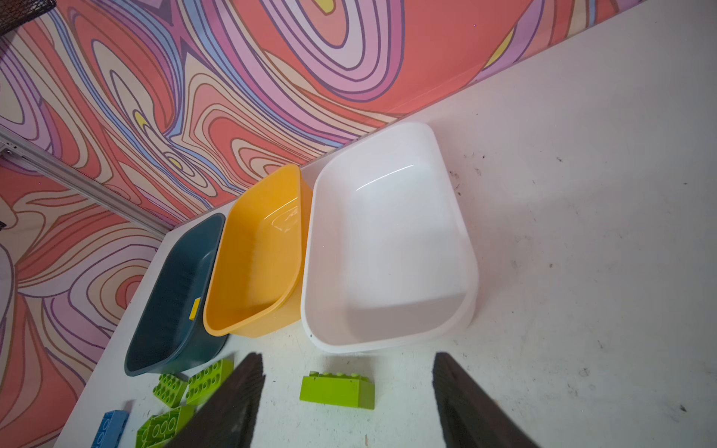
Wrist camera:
Input: Is the yellow-orange rounded plastic tub at <252, 305> positioned less than 490 millimetres from the arm's fingertips?
[A] No
[B] Yes
Output: [B]
Input: Is the white rounded plastic tub at <392, 268> positioned less than 360 millimetres from the arm's fingertips?
[A] Yes
[B] No
Output: [A]
